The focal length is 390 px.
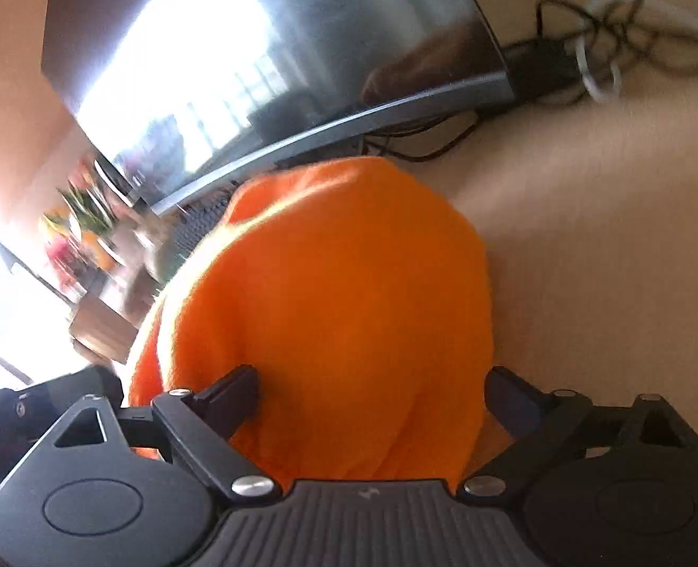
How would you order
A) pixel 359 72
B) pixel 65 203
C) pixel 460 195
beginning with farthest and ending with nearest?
pixel 65 203 > pixel 460 195 > pixel 359 72

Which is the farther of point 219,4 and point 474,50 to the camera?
point 219,4

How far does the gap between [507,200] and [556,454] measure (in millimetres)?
205

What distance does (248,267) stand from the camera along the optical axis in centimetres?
13.3

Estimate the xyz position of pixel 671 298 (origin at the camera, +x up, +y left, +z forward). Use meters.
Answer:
(-0.007, -0.144, 0.135)

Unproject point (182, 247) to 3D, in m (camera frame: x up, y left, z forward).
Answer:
(0.049, 0.229, 0.511)

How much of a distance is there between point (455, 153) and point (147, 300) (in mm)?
542

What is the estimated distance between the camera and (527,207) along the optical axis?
0.224 m

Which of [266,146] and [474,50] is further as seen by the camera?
[266,146]

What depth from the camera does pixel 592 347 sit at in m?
0.150

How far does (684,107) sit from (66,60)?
0.732 m

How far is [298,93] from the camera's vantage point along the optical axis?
267 millimetres

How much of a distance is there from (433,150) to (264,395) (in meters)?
0.275

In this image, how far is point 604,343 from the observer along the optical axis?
14.7 centimetres

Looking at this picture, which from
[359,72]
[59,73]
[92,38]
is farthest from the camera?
[59,73]

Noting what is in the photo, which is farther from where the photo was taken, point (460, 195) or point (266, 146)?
point (266, 146)

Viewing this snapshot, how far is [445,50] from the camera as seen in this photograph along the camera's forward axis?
0.178 m

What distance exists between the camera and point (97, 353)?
55.9 cm

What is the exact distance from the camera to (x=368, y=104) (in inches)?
9.52

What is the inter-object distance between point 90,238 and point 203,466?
1169 millimetres

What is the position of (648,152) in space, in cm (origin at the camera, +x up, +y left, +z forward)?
(8.1, -18.3, 18.3)

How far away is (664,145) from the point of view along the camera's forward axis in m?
0.176

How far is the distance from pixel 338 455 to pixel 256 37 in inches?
10.54
